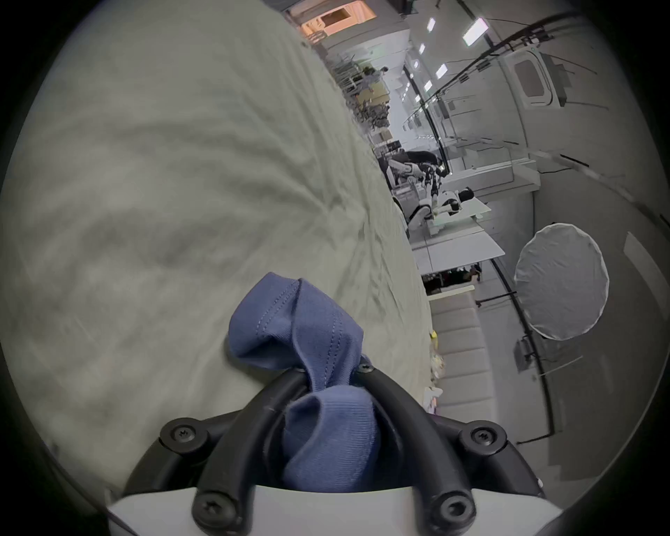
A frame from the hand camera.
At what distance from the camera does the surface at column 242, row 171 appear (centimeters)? 11.7 cm.
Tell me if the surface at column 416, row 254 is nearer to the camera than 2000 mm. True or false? False.
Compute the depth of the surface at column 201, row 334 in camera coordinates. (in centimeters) 7.4 cm.
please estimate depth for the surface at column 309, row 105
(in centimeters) 26.0 cm.
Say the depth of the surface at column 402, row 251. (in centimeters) 73.8 cm.
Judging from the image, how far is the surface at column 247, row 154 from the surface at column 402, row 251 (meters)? 0.696 m.
